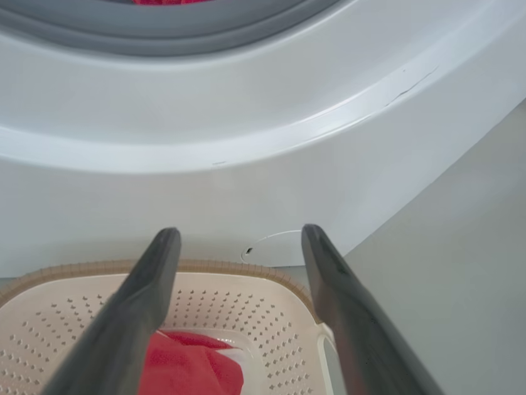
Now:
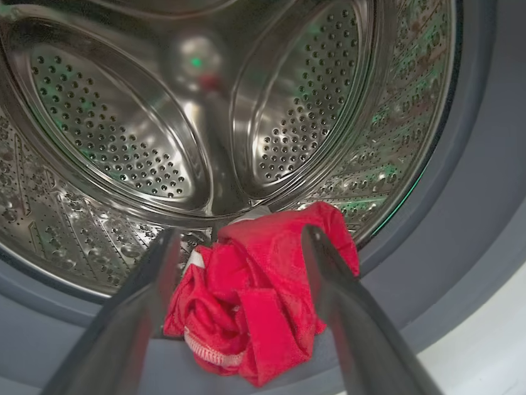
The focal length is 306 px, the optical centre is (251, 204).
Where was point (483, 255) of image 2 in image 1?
out of view
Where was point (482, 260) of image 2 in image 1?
out of view
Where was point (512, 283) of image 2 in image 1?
out of view
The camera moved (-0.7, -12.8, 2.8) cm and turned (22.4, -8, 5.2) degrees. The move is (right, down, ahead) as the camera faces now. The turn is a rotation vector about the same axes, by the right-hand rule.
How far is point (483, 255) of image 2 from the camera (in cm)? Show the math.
Match in image 1: out of view, so can't triangulate
Depth ≈ 12.3 cm
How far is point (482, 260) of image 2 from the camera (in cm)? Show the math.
Match in image 1: out of view, so can't triangulate
Depth ≈ 12.5 cm
